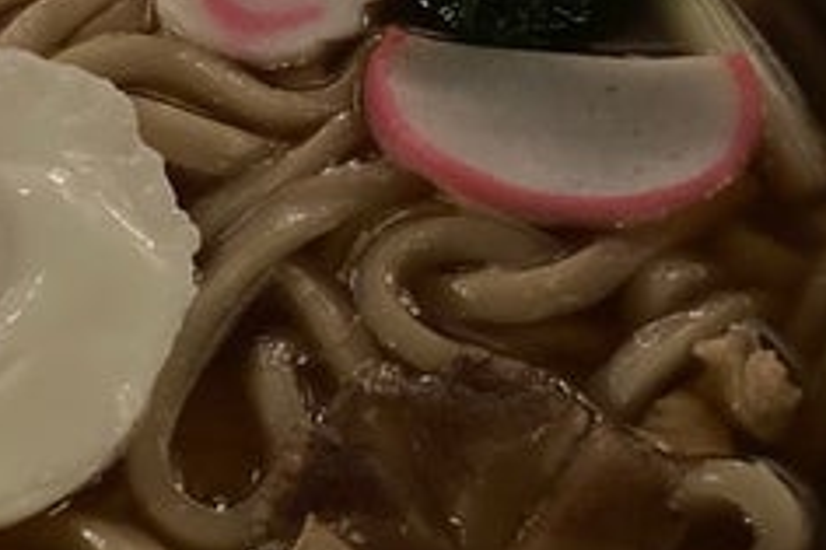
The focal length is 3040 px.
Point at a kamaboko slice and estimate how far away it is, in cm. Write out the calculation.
Pixel: (561, 124)
Edges: (365, 110), (754, 141)
Apparent span = sqrt((754 - 365)^2 + (141 - 110)^2) = 390 px
Actual span: about 5.3 cm
Depth = focal length * actual span / apparent span = 3040 * 5.3 / 390 = 41.3 cm
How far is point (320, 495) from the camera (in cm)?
37.6
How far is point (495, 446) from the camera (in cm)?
37.4
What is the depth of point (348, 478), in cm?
37.4
